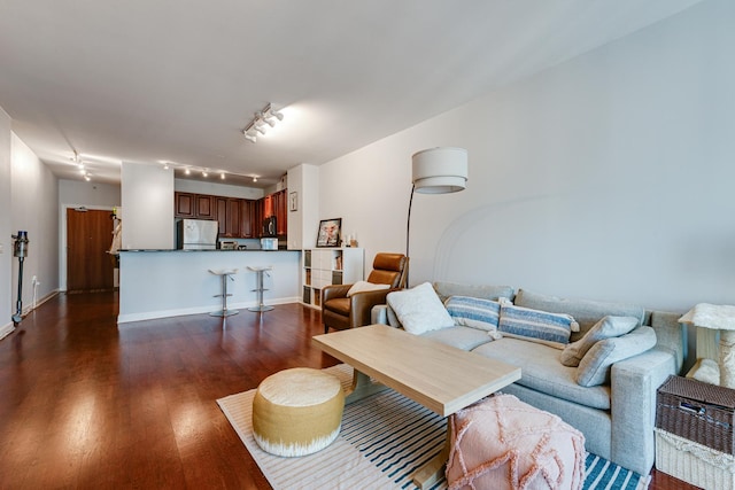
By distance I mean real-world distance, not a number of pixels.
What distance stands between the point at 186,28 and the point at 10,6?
994mm

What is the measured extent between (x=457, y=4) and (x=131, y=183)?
20.4 feet

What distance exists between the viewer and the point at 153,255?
4.71m

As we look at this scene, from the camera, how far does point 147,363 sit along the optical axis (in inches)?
115

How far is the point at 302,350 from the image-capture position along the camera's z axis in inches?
128

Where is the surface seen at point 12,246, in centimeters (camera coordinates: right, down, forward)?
(-474, 2, 416)

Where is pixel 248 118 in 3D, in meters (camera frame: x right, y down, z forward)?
(-1.40, -1.48, 3.67)

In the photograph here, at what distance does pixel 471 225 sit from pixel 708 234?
1.70 metres

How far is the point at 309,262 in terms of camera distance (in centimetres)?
562

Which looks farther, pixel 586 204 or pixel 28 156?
pixel 28 156

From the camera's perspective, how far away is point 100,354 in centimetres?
314

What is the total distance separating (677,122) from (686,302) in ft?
3.91

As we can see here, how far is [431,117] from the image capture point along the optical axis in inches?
145

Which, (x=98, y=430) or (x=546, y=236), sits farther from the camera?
(x=546, y=236)

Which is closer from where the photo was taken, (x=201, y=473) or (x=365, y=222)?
(x=201, y=473)

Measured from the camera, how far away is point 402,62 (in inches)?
102

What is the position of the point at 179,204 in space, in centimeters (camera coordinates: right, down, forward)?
(-410, -88, 682)

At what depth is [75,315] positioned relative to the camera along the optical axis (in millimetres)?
4887

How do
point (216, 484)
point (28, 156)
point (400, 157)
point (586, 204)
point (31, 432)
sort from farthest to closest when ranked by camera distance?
point (28, 156) > point (400, 157) > point (586, 204) > point (31, 432) > point (216, 484)

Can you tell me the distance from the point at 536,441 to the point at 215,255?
5099mm

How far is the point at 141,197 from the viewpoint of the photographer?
19.2 feet

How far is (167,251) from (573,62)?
544 cm

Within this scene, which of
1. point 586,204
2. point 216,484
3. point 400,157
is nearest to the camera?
point 216,484
